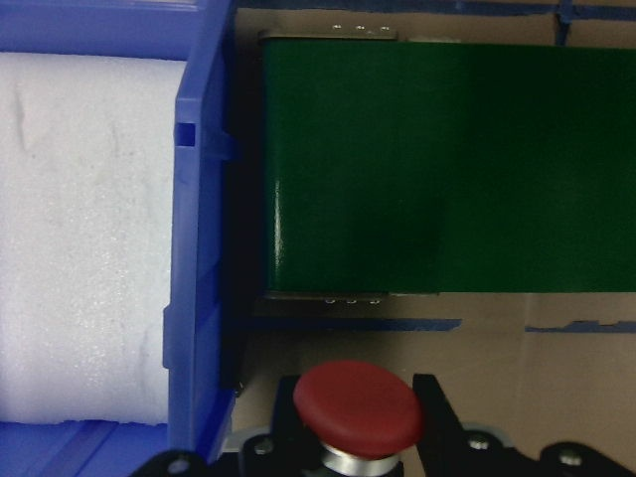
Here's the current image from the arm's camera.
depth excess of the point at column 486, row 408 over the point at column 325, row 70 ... 11 centimeters
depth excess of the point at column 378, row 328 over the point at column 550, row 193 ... 8 centimeters
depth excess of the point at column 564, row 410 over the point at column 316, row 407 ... 25 centimeters
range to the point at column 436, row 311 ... 36 centimeters
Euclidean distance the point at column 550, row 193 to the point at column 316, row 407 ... 22 centimeters
